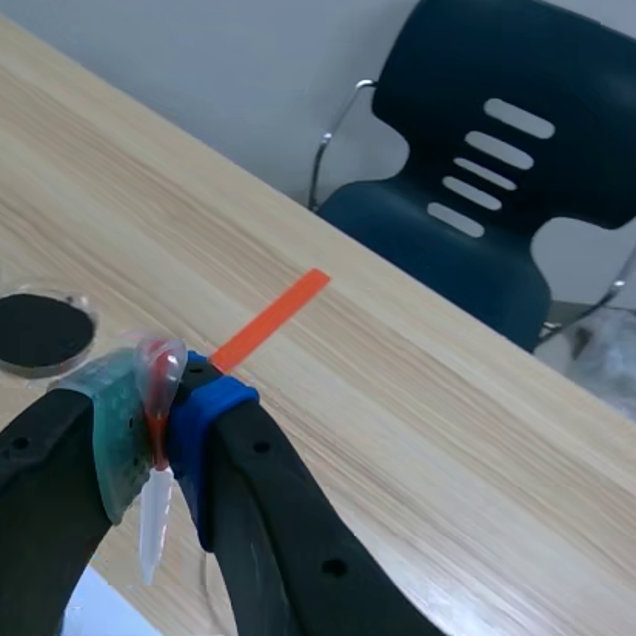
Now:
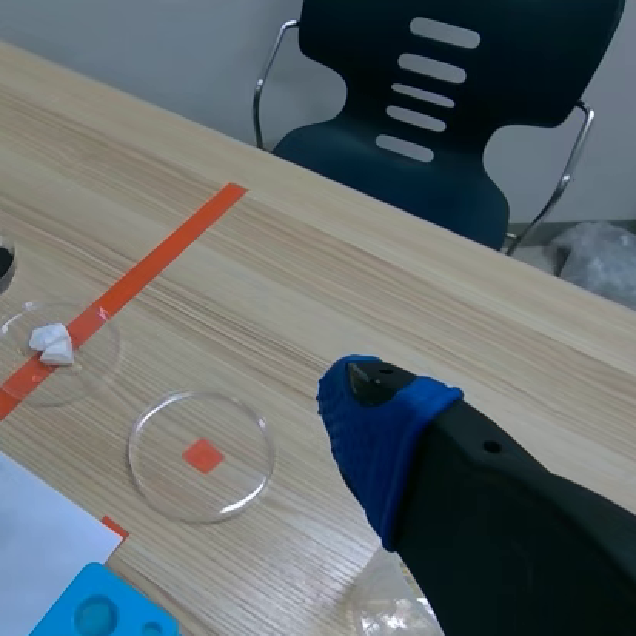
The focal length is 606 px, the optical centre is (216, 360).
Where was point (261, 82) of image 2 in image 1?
[328, 136]
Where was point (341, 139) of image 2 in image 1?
[395, 202]
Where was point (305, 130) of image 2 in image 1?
[360, 185]
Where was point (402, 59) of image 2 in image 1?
[470, 136]
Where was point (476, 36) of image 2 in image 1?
[550, 127]
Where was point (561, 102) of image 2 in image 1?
[623, 208]
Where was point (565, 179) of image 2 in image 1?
[618, 285]
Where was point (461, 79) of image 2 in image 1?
[527, 166]
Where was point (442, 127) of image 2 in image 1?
[498, 206]
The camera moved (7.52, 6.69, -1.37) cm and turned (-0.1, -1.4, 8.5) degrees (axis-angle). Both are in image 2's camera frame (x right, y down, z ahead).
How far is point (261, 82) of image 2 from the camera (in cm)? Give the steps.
In image 1: (328, 136)
Lens distortion: small
Corrected for the turn = (328, 136) rotated by (0.1, 1.4, -8.5) degrees = (309, 119)
Parallax in x = 309 − 261 = 48 px
Pixels from centre = 309 − 216 = 93 px
Depth = (focal length × move right − pixels from centre × move ahead) ÷ parallax = (606 × 7.52 − 93 × (-1.37)) ÷ 48 = (4557.12 − (-127.41)) ÷ 48 = 4684.53 ÷ 48 = 97.6 cm
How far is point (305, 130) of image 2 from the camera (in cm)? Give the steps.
In image 1: (360, 185)
Lens distortion: small
Corrected for the turn = (360, 185) rotated by (0.1, 1.4, -8.5) degrees = (348, 162)
Parallax in x = 348 − 305 = 43 px
Pixels from centre = 348 − 216 = 132 px
Depth = (focal length × move right − pixels from centre × move ahead) ÷ parallax = (606 × 7.52 − 132 × (-1.37)) ÷ 43 = (4557.12 − (-180.84)) ÷ 43 = 4737.96 ÷ 43 = 110.2 cm
